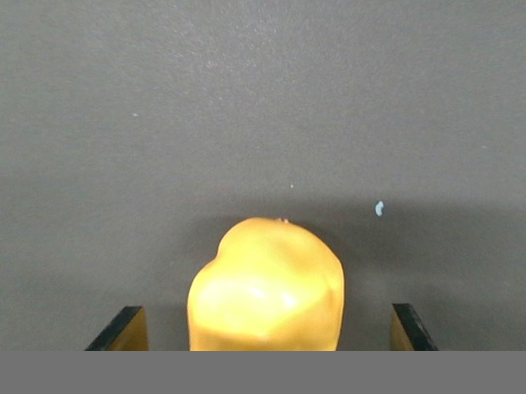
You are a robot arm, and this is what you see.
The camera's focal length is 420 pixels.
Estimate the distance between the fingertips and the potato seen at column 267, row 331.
0.013m
